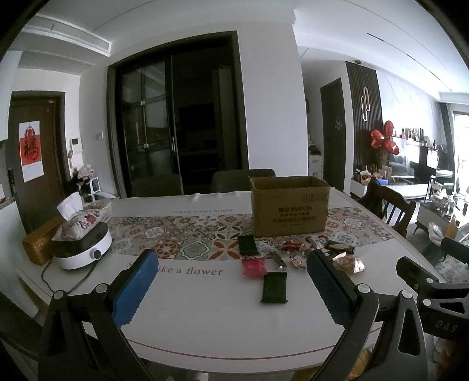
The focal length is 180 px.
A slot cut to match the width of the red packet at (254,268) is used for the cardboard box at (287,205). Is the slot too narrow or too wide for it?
too narrow
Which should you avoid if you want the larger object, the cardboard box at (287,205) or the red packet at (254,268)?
the red packet
